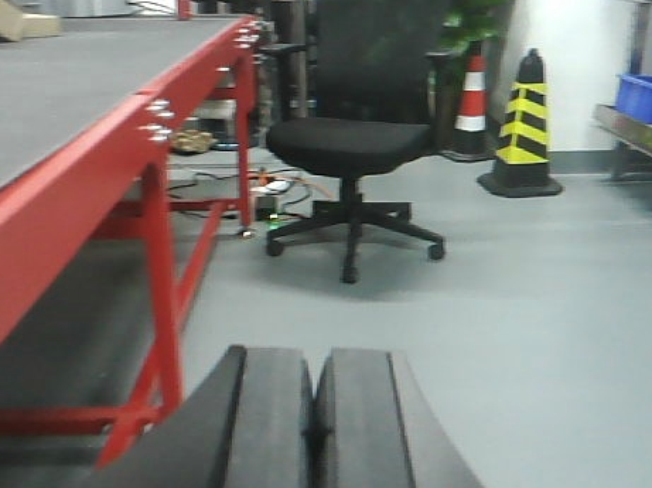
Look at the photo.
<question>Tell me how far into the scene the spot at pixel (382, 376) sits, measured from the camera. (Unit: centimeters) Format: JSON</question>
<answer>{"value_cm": 11.2}</answer>
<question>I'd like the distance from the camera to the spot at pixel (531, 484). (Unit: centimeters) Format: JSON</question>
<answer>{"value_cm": 143.5}</answer>
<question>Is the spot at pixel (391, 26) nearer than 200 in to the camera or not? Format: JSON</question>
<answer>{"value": true}</answer>
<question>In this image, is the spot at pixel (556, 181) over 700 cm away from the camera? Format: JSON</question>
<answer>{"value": false}</answer>
